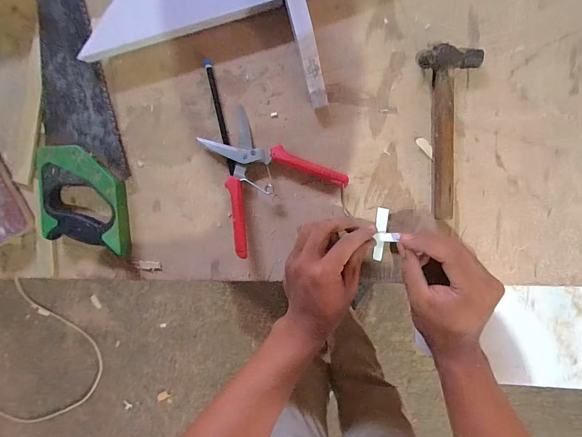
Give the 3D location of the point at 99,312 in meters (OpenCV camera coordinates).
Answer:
(-0.793, 0.387, 1.300)

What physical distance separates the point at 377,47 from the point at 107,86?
0.34m

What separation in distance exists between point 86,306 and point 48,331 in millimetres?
255

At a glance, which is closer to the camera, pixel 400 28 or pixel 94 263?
pixel 400 28

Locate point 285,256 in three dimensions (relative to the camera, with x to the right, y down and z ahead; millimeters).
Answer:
(-6, 48, 398)

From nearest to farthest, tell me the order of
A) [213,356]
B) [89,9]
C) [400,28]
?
[400,28], [89,9], [213,356]

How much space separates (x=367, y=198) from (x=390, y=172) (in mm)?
41

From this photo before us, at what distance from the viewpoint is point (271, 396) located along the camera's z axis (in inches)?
13.19

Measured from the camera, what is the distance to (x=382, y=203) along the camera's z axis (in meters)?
0.38

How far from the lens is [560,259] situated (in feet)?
1.15

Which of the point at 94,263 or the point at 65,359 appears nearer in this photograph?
the point at 94,263

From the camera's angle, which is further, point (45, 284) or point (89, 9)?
point (45, 284)

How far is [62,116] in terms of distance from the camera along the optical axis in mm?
407

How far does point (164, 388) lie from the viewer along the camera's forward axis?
129.4 centimetres

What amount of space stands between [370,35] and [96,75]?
346 millimetres

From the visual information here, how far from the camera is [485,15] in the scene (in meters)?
0.34

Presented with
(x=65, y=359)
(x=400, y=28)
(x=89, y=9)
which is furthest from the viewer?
(x=65, y=359)

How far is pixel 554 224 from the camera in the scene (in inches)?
13.72

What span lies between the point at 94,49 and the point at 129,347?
126.2 cm

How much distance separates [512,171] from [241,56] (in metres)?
0.34

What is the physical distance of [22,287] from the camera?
4.251 feet

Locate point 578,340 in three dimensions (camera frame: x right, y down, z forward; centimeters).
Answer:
(32.6, 13.7, 35.5)

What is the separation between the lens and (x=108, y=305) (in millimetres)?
1293
